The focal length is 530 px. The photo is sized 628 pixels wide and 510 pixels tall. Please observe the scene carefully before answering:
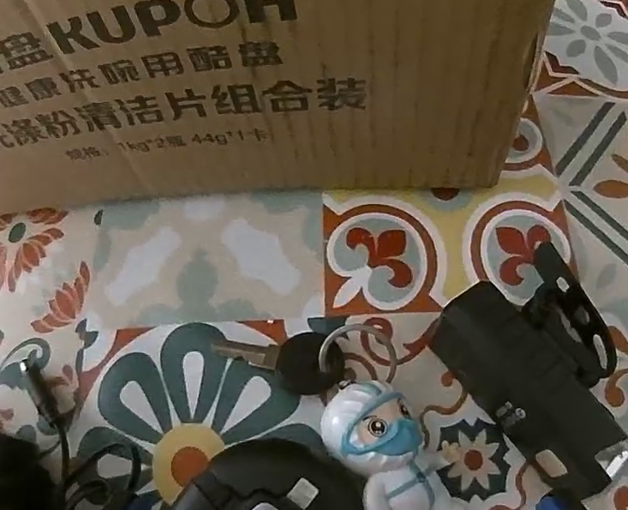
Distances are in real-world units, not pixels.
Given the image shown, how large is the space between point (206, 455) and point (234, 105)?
110 millimetres

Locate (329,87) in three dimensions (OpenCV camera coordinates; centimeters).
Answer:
(0.4, -4.7, 14.3)

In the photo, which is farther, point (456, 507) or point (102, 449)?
point (102, 449)

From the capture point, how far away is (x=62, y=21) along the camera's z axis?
0.385 feet

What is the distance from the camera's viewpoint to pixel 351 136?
16.3 centimetres

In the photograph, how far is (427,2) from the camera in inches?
4.43

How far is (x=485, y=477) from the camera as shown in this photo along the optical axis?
0.148 meters

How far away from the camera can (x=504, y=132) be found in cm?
15.5

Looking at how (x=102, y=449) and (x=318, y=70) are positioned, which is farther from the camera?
(x=102, y=449)

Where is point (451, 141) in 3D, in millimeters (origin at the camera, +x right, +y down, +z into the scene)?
(43, -37, 161)

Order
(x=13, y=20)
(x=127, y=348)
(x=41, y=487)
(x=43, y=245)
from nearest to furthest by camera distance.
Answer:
(x=13, y=20) → (x=41, y=487) → (x=127, y=348) → (x=43, y=245)

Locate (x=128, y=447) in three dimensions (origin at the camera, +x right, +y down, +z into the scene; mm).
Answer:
(-64, 63, 164)

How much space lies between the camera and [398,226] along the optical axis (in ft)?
0.620

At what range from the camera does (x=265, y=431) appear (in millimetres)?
162

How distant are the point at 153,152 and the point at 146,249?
1.69 inches

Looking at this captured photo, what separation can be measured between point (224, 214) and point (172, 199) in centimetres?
2.5

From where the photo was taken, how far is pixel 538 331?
0.142 meters

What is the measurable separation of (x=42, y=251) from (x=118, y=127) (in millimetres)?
80

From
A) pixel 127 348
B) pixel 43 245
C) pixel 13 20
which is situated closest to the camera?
pixel 13 20

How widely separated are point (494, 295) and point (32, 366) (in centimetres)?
16.8

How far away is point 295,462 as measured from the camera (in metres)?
0.135

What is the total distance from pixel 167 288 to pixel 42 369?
60 millimetres
